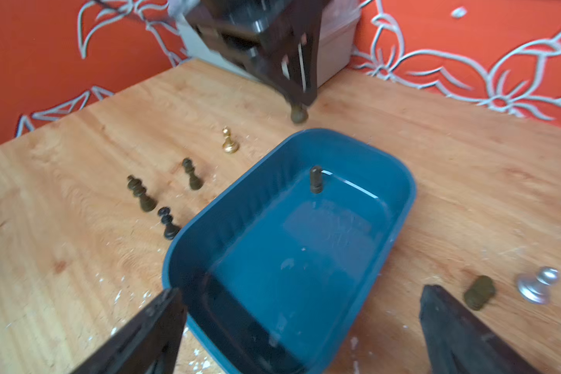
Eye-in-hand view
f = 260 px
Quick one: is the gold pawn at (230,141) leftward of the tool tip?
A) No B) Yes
B
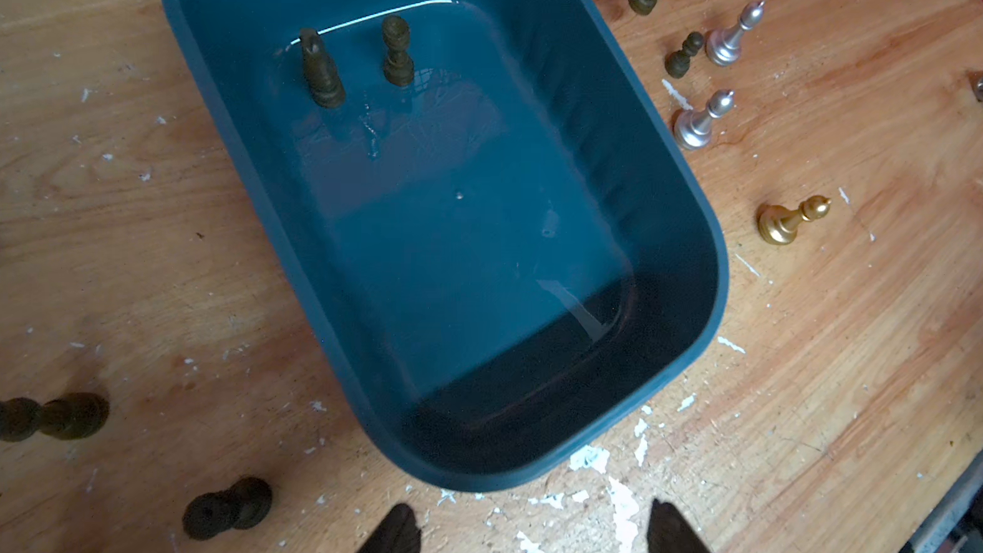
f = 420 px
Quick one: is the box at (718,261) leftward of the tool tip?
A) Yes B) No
B
